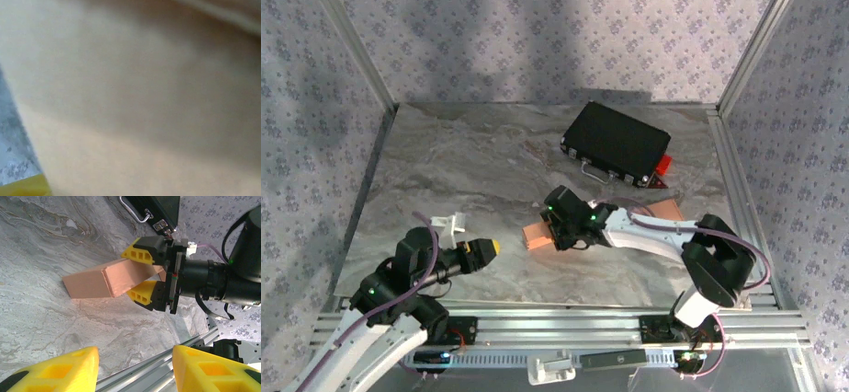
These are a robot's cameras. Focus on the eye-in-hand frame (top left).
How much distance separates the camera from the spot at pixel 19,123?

0.469 metres

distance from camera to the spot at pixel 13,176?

0.611 metres

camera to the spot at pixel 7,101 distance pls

0.427 metres

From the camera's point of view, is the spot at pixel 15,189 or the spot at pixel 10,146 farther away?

the spot at pixel 10,146

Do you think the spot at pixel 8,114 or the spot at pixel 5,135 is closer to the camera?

the spot at pixel 8,114

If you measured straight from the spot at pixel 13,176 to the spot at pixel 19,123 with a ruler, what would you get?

0.218 metres

